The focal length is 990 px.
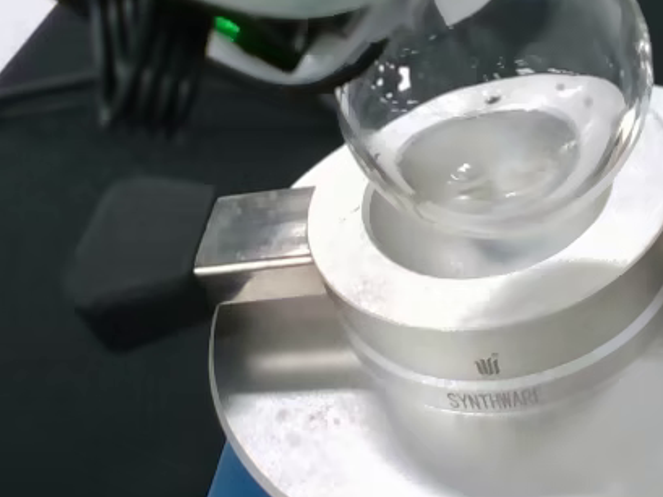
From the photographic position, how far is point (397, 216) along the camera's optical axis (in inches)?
8.19

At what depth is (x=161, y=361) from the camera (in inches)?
14.10

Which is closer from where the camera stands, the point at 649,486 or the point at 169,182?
the point at 649,486

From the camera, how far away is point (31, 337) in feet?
1.28

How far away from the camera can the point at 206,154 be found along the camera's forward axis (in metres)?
0.45

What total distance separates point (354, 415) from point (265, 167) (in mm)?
233

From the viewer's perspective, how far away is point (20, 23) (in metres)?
2.46

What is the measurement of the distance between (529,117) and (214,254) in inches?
3.25

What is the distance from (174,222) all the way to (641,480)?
11.6cm

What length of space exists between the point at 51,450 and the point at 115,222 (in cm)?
14.3

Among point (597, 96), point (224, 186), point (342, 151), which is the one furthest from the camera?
point (224, 186)

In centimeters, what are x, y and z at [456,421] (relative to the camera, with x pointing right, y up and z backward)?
(2.5, -3.5, -19.7)

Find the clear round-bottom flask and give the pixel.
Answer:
[500,107]

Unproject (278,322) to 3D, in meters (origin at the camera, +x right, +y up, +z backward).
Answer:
(-0.012, -0.017, -0.231)

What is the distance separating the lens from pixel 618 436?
0.18m

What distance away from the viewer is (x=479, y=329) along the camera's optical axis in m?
0.18

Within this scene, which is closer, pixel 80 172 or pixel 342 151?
pixel 342 151

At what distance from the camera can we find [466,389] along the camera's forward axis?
0.632 ft
